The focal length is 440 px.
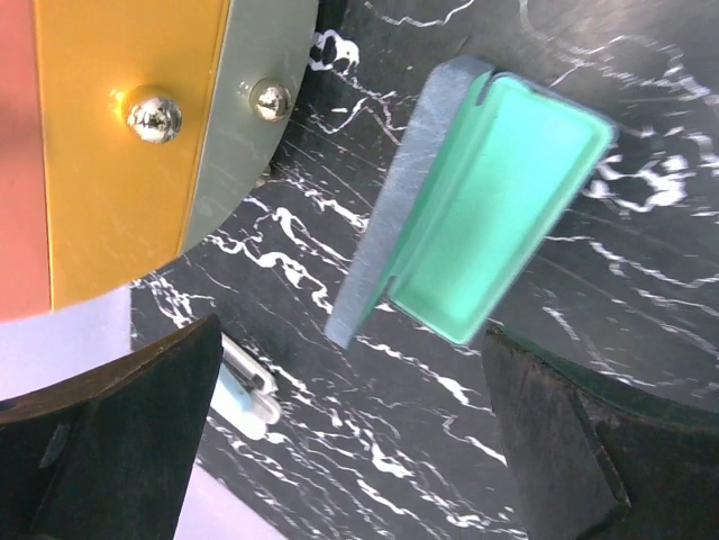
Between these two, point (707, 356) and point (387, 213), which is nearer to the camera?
point (387, 213)

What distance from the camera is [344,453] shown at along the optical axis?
43.7cm

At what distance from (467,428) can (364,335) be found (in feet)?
0.354

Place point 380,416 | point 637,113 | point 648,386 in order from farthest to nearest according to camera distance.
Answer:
point 380,416 > point 648,386 > point 637,113

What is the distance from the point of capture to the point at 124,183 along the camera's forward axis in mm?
199

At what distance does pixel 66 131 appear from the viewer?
0.535 ft

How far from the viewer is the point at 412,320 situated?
327 mm

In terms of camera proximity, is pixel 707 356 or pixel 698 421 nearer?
pixel 698 421

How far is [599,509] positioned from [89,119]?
19.7 cm

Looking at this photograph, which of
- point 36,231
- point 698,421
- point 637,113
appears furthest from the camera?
point 637,113

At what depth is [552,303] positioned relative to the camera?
0.269 m

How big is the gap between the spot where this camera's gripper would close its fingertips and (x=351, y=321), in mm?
95

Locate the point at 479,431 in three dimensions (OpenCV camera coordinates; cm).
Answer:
(9.9, 12.2, 33.9)

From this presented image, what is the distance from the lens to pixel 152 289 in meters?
0.487

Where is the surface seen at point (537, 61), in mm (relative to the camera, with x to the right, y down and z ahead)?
(95, -107, 222)

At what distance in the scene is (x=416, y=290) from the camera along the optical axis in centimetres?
31.0

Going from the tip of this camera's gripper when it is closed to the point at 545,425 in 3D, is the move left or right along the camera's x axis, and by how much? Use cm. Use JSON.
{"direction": "right", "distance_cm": 4.5}

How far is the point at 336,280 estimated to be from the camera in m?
0.349

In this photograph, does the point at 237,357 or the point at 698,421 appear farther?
the point at 237,357

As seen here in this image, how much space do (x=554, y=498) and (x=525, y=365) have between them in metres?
0.030

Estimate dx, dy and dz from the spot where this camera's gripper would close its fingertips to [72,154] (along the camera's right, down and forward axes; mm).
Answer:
(-107, -65, 21)

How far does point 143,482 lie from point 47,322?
432mm

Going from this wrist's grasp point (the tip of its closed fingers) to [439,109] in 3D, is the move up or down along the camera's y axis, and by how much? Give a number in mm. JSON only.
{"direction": "up", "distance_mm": 83}

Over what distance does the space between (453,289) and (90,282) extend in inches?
8.47

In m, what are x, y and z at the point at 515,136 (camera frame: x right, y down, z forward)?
(0.090, -0.075, 0.240)

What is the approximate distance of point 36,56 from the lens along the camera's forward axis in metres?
0.141

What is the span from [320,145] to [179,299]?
25.8cm
